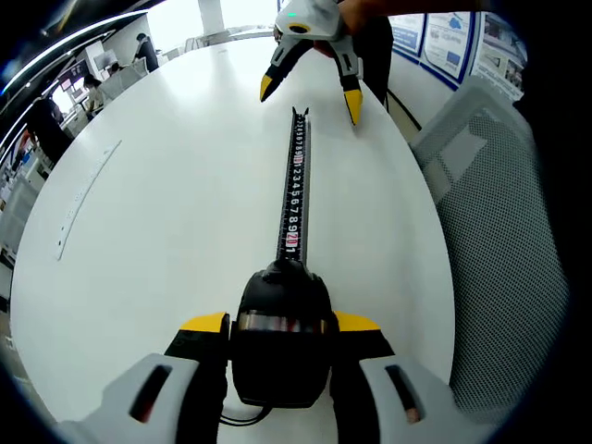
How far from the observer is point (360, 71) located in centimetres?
18.3

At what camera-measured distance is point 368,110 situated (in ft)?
0.997

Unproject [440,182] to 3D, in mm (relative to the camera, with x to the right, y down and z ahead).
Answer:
(225, -65, 218)

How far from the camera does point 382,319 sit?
0.462 feet

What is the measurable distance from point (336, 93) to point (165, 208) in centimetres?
38.6

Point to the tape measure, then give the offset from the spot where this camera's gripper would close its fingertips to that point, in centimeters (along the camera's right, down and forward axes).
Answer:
(282, 347), offset (-0.6, -1.1, -4.9)

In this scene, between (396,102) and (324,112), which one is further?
(396,102)

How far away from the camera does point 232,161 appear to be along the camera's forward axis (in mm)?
227

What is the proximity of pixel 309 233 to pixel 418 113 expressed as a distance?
2.102 meters

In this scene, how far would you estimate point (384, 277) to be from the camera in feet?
0.521

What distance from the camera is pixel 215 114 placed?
0.295 meters

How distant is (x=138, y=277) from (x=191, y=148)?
0.192 metres

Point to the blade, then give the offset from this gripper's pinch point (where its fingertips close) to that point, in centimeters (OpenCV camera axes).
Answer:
(294, 185), offset (0.3, -10.2, 8.4)

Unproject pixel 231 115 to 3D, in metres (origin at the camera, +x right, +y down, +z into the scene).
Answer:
(-0.098, -0.194, 0.289)

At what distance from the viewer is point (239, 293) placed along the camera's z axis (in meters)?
0.152

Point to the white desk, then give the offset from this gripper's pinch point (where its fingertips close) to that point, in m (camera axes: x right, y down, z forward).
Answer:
(167, 213), offset (-0.140, -0.074, 0.075)

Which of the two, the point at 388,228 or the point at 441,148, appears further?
the point at 441,148

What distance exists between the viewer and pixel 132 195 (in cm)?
20.6

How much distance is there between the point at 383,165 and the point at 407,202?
2.42 inches

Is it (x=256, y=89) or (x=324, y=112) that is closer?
(x=324, y=112)
